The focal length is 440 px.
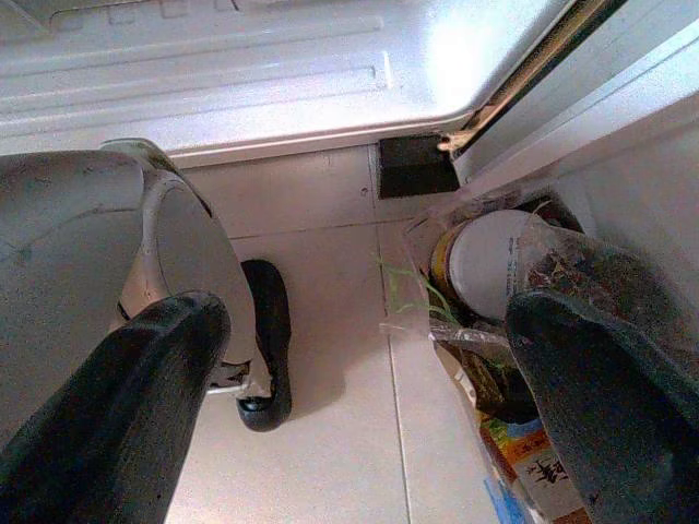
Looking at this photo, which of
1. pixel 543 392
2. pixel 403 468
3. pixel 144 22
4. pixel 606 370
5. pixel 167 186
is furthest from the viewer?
pixel 403 468

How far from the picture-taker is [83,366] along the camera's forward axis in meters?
0.066

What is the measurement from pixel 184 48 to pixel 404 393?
46.0 centimetres

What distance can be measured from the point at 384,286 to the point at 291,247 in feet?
0.434

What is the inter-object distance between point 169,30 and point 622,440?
482 millimetres

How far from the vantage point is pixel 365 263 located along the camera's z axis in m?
0.572

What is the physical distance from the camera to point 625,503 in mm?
67

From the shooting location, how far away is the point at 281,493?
0.552 meters

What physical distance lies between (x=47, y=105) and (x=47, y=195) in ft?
1.261

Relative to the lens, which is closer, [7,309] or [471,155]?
[7,309]

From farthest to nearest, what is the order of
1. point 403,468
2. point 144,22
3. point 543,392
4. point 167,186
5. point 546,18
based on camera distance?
1. point 403,468
2. point 144,22
3. point 546,18
4. point 167,186
5. point 543,392

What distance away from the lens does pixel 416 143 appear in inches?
19.93

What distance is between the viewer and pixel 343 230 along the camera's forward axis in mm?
576

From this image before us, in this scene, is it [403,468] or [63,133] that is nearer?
[63,133]

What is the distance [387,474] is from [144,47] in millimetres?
549

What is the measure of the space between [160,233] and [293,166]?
1.314 feet

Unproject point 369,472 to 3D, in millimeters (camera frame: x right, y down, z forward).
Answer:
(23, 269, 552)

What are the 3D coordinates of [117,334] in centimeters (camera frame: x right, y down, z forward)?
(-3.9, 1.3, 7.3)

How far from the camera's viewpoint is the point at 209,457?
21.88 inches

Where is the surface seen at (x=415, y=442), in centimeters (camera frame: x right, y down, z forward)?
(8.1, 23.2, 55.3)

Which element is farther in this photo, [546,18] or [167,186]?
[546,18]

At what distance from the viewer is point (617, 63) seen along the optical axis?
0.209 m

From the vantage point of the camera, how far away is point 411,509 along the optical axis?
21.21 inches
